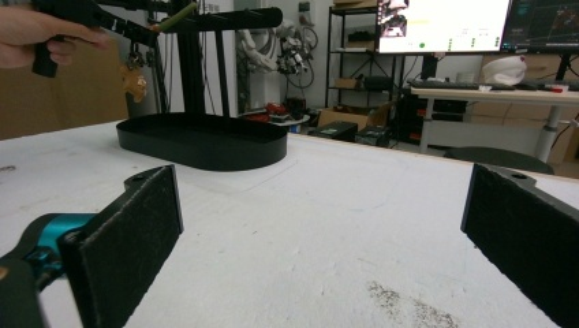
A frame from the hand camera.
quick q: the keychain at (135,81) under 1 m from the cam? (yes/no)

Yes

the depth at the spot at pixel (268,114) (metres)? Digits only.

3.20

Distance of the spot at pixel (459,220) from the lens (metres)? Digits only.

0.26

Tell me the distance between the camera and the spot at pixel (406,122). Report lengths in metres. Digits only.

2.77

